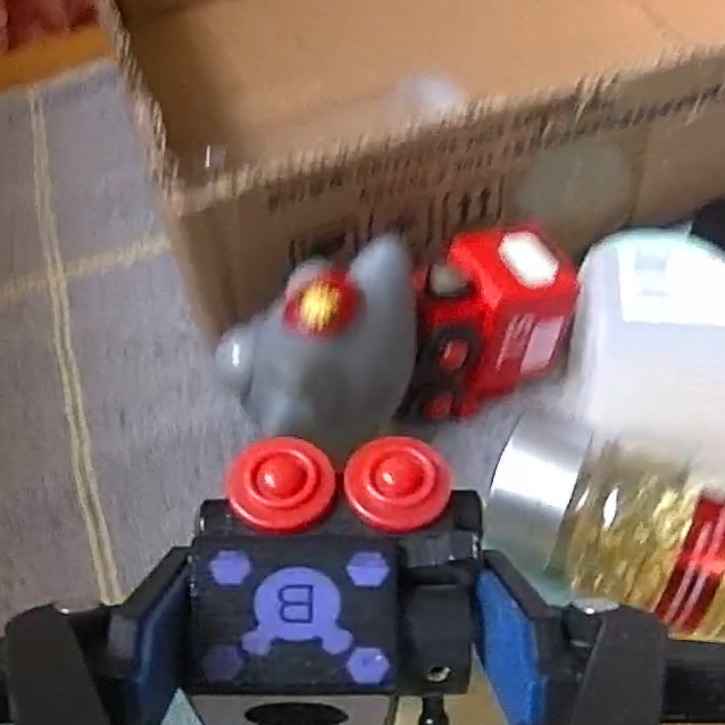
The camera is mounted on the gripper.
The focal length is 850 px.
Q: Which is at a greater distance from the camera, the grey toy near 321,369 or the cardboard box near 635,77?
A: cardboard box
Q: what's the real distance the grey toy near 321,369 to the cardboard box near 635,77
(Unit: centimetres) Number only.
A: 13.5
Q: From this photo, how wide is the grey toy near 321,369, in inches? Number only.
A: 1.9
